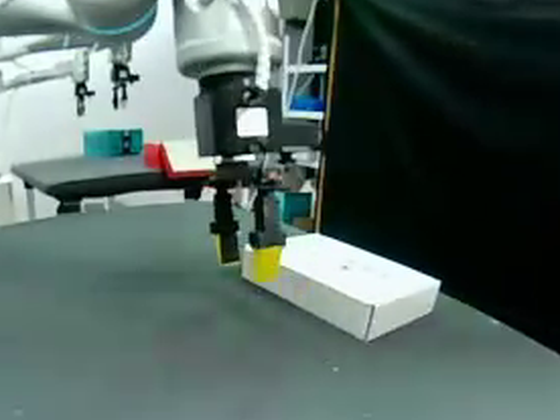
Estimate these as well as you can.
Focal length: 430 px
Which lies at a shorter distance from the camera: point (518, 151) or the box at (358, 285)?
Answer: box at (358, 285)
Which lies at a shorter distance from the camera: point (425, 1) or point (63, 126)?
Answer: point (425, 1)
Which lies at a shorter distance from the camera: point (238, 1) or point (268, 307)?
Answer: point (238, 1)
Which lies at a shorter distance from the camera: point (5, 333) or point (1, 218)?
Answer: point (5, 333)
